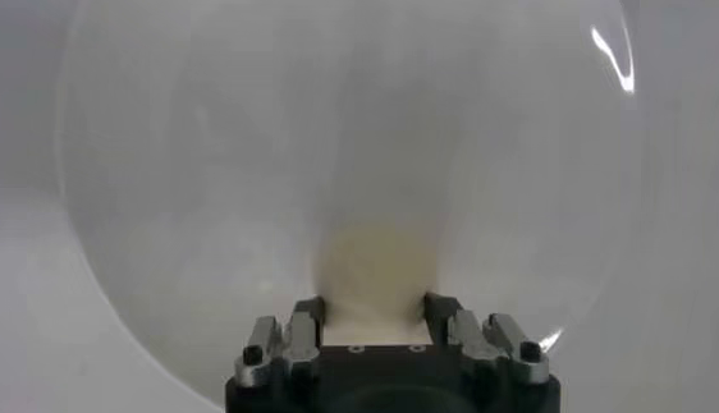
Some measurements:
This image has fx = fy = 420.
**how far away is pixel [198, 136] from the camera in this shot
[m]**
0.211 meters.

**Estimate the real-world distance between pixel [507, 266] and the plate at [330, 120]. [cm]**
14.0 centimeters.

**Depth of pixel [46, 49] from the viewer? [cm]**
19.8 centimeters.

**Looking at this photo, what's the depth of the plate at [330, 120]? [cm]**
22.8 centimeters.

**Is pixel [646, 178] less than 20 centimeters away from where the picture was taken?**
No.

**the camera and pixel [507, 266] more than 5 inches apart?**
Yes.

